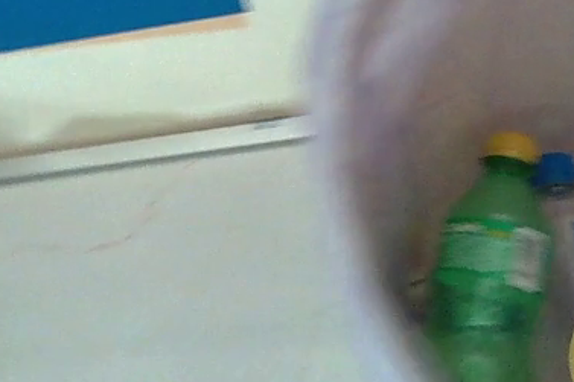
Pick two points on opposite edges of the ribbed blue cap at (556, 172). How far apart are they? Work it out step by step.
True span ≈ 2.7 cm
Edges: (556, 152), (556, 194)
Apparent span = 194 − 152 = 42 px
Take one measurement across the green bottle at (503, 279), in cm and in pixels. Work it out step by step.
True span ≈ 5.6 cm
Edges: (434, 270), (547, 286)
Apparent span = √((547 − 434)² + (286 − 270)²) = 114 px
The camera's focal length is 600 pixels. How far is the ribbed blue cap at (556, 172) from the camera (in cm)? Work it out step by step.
Distance = focal length × true span ÷ apparent span = 600 × 2.7 ÷ 42 = 38.6 cm
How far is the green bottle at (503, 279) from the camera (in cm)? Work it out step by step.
Distance = focal length × true span ÷ apparent span = 600 × 5.6 ÷ 114 = 29.5 cm
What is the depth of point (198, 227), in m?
0.484
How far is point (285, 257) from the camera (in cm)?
45.9
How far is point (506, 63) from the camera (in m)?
0.311
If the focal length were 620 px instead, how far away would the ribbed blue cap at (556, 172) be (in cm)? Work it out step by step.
Distance = focal length × true span ÷ apparent span = 620 × 2.7 ÷ 42 = 39.9 cm
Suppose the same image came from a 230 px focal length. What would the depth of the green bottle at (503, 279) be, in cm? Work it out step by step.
Distance = focal length × true span ÷ apparent span = 230 × 5.6 ÷ 114 = 11.3 cm
